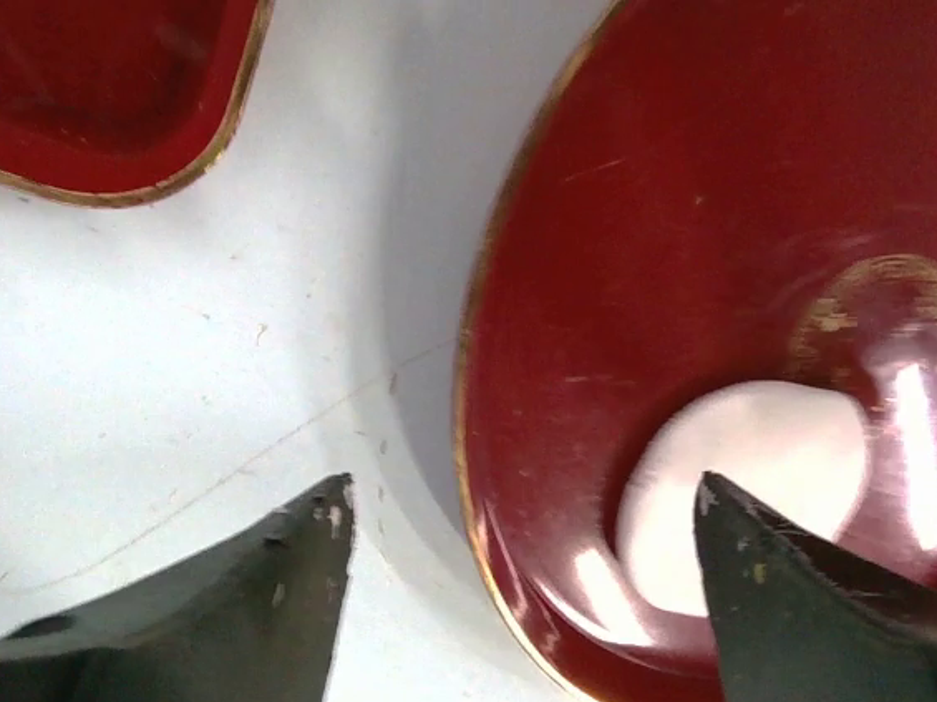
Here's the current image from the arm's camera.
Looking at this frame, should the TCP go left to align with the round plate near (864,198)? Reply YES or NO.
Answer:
NO
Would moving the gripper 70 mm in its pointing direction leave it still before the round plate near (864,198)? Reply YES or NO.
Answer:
YES
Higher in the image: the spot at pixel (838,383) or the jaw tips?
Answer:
the spot at pixel (838,383)
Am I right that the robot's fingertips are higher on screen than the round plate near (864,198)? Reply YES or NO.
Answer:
NO
